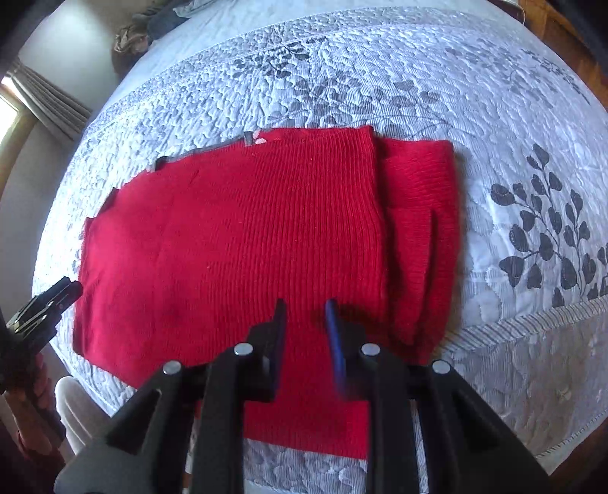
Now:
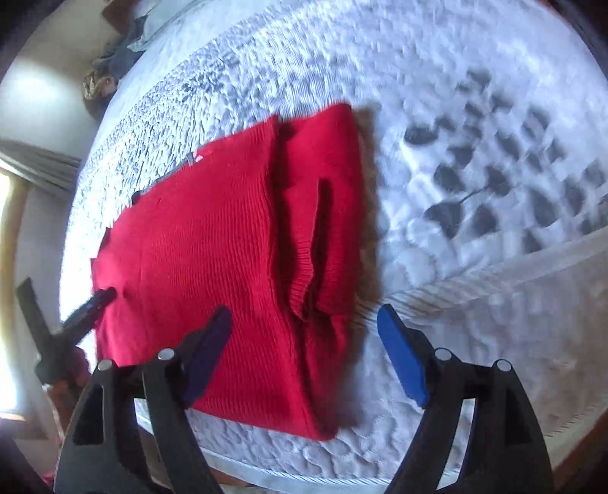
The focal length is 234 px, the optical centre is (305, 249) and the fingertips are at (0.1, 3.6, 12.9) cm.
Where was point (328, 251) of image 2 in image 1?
[433, 280]
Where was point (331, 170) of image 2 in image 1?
[440, 203]
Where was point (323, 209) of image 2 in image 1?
[433, 240]
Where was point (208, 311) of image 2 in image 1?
[265, 316]
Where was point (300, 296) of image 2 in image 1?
[408, 320]
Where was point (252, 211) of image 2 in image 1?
[351, 221]
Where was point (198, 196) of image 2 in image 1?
[261, 183]
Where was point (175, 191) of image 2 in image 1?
[222, 169]
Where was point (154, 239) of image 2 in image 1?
[186, 216]
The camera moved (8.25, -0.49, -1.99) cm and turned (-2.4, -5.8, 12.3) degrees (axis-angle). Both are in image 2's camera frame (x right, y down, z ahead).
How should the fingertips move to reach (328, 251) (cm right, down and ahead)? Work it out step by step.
Same point in image 1: (433, 280)
Lens distortion: too large to triangulate
Depth ≈ 14.3 cm
Right of the camera = (x − centre x) × depth ÷ focal length = (328 − 305) × 14.3 ÷ 234 = 1.4 cm
Down from the camera = (y − centre y) × depth ÷ focal length = (251 − 249) × 14.3 ÷ 234 = 0.1 cm
From the fingertips = (right, down, depth) − fingertips = (1.4, 0.1, 14.3) − (0.1, 3.6, 12.9) = (1.3, -3.5, 1.4) cm
If I closed now, would that point be between the fingertips? no
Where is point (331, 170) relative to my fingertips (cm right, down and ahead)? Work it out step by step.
Same point in image 1: (440, 203)
Lens distortion: too large to triangulate
Depth ≈ 15.3 cm
Right of the camera ≈ 1.8 cm
Down from the camera ≈ -5.4 cm
From the fingertips = (right, down, depth) − fingertips = (1.8, -5.4, 15.3) − (0.1, 3.6, 12.9) = (1.7, -9.0, 2.4) cm
If I closed now, would that point be between the fingertips? no
